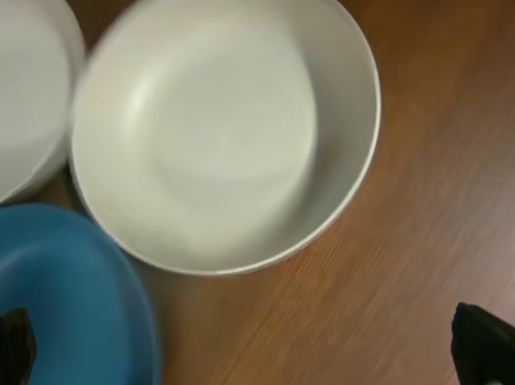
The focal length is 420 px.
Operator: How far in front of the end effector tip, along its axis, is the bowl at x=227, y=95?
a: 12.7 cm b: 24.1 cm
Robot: b: 24.1 cm
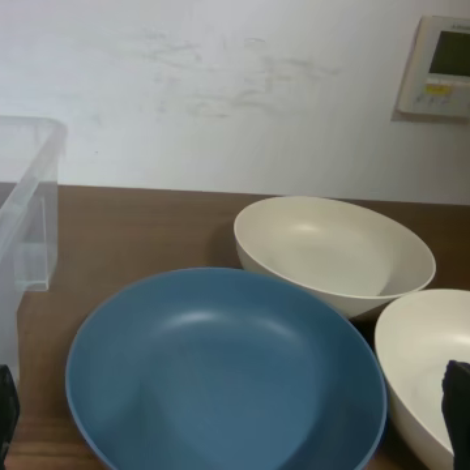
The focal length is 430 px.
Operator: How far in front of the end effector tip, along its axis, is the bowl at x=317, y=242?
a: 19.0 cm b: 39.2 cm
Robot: b: 39.2 cm
